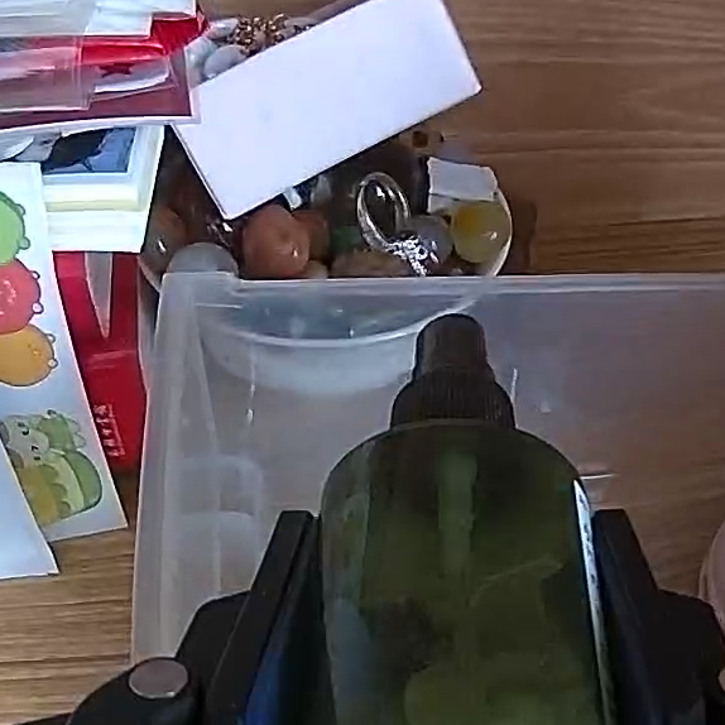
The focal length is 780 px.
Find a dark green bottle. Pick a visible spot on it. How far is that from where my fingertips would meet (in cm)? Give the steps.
Where the fingertips would meet: pixel (456, 539), depth ≈ 13.1 cm
Dark green bottle: pixel (460, 702), depth ≈ 7.6 cm
Ahead = object depth − fingertip depth = 7.6 − 13.1 = -5.5 cm
Right of the fingertips ≈ 0.0 cm
Down from the fingertips ≈ 0.4 cm
Distance = √(ahead² + right² + down²) = √((-5.5)² + 0.0² + 0.4²) = 5.5 cm
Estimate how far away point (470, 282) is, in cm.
17.1
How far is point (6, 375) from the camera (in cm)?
15.2
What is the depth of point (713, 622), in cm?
9.0
